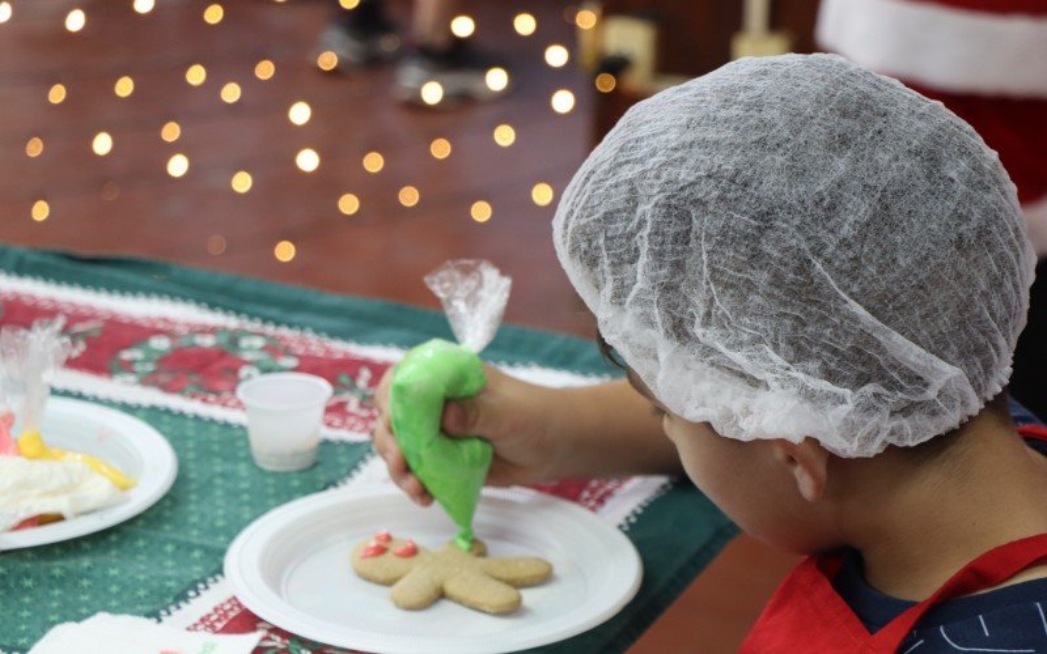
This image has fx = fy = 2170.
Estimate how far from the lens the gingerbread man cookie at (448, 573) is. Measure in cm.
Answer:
123.2 cm
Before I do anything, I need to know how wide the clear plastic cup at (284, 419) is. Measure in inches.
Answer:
2.4 in
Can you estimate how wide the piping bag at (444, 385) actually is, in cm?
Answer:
4.9 cm
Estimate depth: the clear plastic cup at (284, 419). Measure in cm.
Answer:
132.9 cm
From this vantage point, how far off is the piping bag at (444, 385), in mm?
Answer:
1266 mm
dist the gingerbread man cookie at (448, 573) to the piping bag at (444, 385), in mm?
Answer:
112 mm
